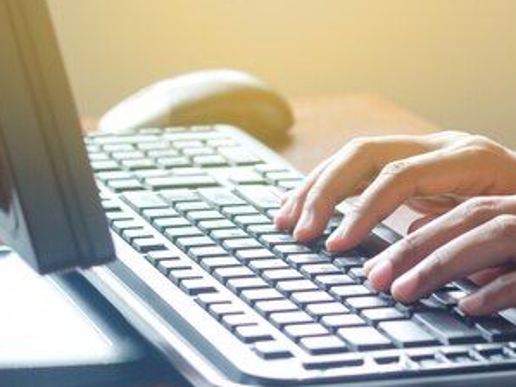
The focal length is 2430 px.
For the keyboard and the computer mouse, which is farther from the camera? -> The computer mouse
